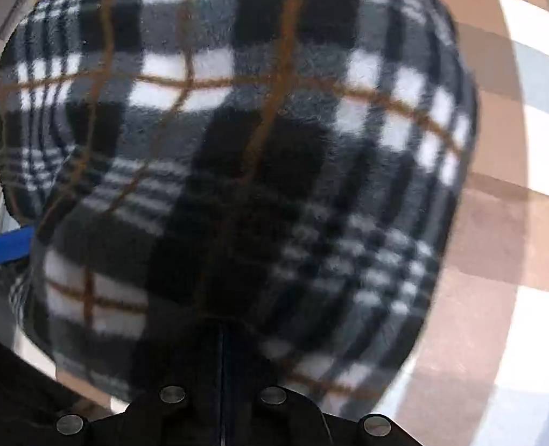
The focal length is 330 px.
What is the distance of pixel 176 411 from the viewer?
0.069 meters

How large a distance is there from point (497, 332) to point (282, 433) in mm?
183

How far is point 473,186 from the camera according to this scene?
192mm

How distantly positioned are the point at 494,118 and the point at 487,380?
0.590 feet

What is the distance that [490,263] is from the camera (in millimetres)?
184

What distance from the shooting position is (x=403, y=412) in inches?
7.29

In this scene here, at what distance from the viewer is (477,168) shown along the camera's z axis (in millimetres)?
193

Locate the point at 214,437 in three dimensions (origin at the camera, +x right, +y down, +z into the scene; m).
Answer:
(-0.013, 0.050, 0.066)

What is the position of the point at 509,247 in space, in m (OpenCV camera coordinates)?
(0.159, 0.014, 0.183)

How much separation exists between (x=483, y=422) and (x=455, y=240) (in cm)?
13.2

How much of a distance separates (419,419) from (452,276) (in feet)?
0.320

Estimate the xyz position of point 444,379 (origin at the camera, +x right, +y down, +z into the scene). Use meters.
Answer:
(0.115, 0.099, 0.182)

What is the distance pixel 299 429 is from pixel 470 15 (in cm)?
31.1

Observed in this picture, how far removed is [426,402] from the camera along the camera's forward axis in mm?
183

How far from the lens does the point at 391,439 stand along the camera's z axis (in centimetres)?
6.3

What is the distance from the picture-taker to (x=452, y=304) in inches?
7.36

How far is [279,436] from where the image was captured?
0.228 feet
